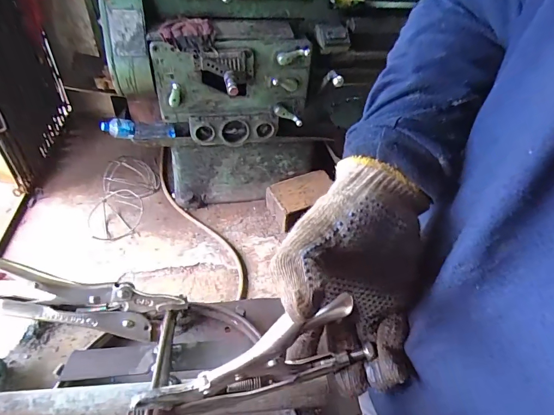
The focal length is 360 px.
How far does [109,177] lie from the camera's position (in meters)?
1.72

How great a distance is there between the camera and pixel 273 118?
4.548 feet

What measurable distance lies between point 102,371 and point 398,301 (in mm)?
233

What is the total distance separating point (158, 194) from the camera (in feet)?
5.66

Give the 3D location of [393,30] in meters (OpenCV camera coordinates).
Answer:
(0.453, -0.691, 1.405)

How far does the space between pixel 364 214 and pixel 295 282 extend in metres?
0.06

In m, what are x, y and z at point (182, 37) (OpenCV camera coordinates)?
(-0.296, -0.534, 1.136)

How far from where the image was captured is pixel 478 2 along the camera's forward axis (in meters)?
0.27

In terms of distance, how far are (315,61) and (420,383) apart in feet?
3.99

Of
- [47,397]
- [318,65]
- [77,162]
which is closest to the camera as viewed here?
[47,397]

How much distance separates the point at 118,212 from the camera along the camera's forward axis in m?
1.64

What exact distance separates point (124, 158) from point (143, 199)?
0.23 metres

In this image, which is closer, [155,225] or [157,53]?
[157,53]

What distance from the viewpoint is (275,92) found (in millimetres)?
1316

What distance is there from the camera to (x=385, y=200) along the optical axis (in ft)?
0.78

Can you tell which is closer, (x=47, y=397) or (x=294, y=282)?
(x=294, y=282)

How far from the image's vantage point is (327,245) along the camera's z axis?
0.698ft

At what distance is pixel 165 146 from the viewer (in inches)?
59.66

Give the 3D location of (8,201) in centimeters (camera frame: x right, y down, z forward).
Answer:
(-119.8, -2.6, 161.3)

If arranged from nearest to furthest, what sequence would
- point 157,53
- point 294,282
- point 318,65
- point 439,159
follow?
point 294,282
point 439,159
point 157,53
point 318,65

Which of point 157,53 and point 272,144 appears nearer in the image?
point 157,53

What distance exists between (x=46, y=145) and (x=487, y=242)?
2.23 metres

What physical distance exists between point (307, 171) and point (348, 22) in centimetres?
65.6
